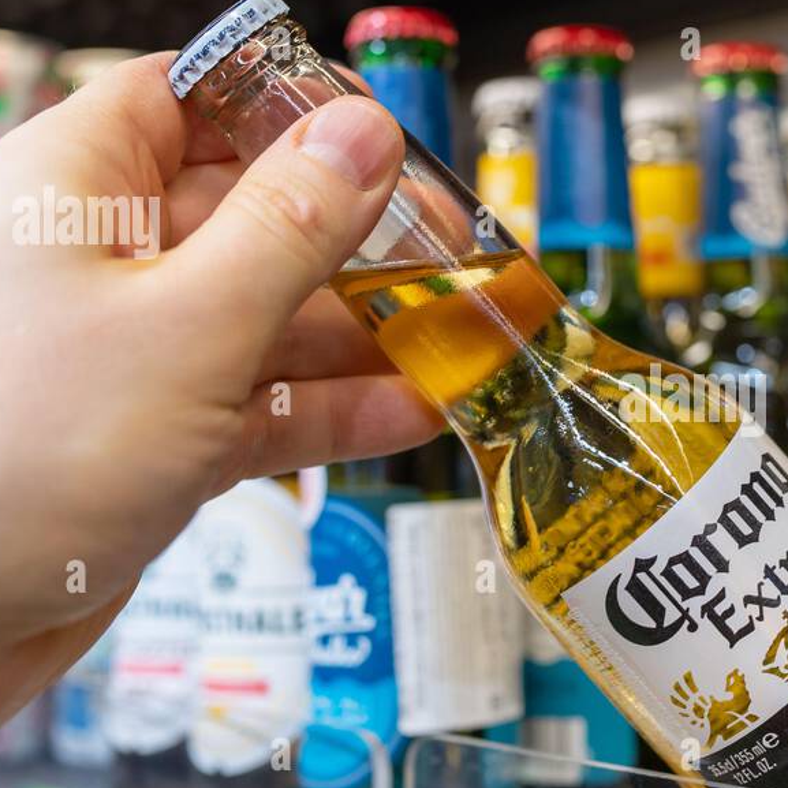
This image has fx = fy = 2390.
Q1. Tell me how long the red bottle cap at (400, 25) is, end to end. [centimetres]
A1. 3.0 cm.

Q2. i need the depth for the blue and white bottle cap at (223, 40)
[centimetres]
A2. 51.7 cm.

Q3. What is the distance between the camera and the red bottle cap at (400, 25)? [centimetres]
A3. 66.8 cm.

